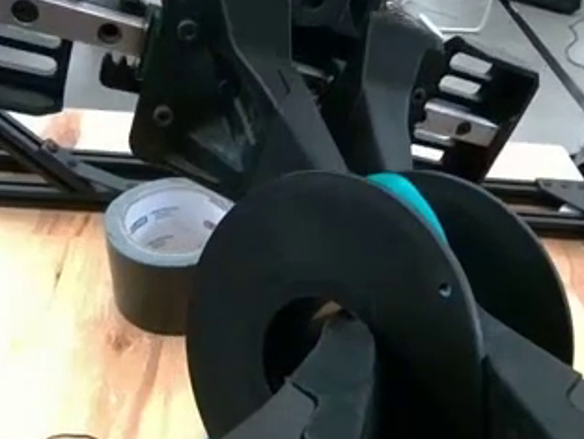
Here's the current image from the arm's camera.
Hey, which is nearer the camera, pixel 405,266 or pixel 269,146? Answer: Pixel 405,266.
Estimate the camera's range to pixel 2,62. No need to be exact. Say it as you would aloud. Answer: One hundred seventy-six millimetres.
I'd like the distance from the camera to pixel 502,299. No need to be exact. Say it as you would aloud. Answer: One hundred thirteen millimetres.
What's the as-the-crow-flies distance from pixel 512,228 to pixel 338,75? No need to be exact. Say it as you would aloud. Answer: Eighty-six millimetres.
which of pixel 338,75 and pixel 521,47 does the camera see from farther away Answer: Pixel 521,47.
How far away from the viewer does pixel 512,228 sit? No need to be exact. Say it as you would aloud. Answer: One hundred thirteen millimetres.
